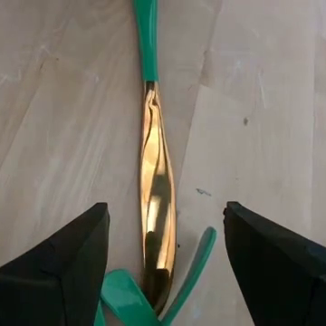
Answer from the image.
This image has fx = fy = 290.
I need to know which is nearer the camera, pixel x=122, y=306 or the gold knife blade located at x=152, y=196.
Pixel x=122, y=306.

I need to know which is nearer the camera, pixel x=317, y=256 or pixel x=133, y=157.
Pixel x=317, y=256.

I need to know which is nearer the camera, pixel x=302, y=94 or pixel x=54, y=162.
Pixel x=54, y=162.

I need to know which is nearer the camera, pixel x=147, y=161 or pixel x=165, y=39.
Pixel x=147, y=161.

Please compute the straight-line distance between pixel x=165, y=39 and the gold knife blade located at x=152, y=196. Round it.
12cm.

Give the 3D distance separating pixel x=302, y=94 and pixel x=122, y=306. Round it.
20cm.

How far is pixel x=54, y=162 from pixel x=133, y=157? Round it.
4cm.

